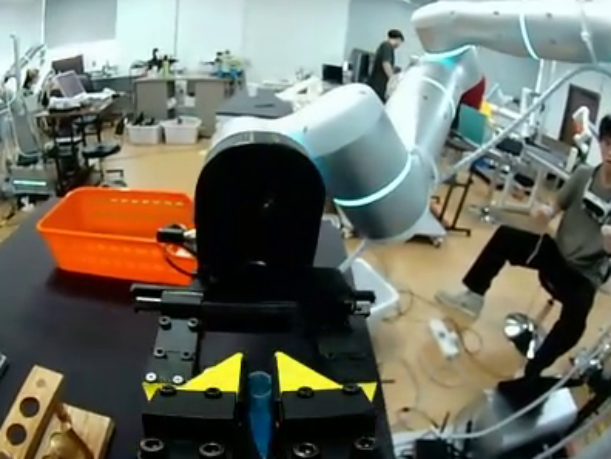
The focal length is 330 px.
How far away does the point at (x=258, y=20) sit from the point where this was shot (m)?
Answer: 4.18 metres.
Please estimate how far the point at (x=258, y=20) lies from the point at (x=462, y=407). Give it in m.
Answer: Close to 5.09 metres.
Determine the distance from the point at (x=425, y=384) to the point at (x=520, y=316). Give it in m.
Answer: Close to 0.94 metres.
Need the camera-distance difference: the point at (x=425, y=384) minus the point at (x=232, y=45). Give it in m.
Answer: Roughly -3.06 metres.
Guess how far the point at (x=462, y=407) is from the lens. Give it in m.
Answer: The point at (x=462, y=407) sits about 1.13 metres away.
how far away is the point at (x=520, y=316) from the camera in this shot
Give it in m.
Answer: 1.67 metres from the camera.
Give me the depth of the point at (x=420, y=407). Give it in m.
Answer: 1.13 metres from the camera.
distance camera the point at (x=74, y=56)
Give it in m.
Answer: The camera is 3.94 metres from the point at (x=74, y=56).
